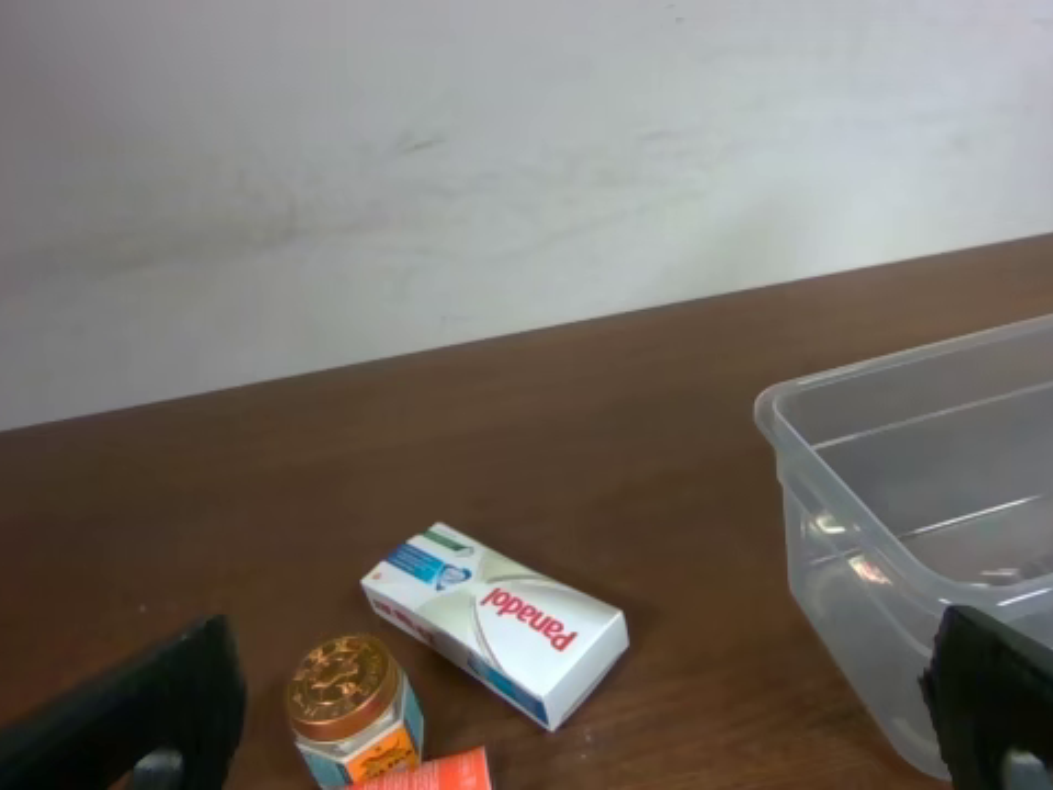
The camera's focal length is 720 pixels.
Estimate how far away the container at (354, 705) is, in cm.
24.0
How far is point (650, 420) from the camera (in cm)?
47.3
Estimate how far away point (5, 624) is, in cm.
38.3
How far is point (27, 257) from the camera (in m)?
0.544
